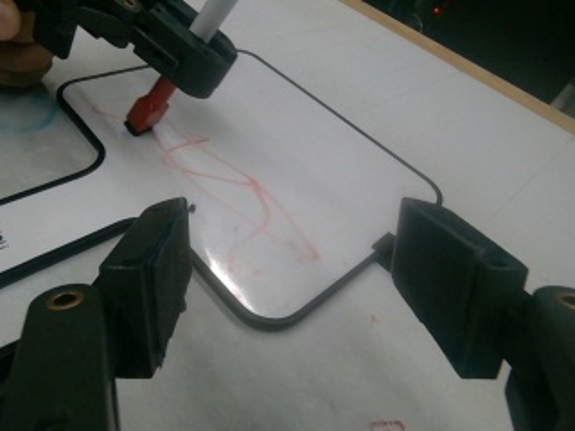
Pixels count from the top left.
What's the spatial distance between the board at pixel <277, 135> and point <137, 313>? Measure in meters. About 0.195 m.
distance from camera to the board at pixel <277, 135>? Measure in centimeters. It's roughly 25.1 cm from the lens.
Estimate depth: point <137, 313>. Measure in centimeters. About 7.0 cm.
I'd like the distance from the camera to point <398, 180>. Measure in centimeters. 24.9 cm from the camera.
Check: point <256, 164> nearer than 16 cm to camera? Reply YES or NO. NO
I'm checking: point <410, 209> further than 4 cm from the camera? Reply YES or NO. YES
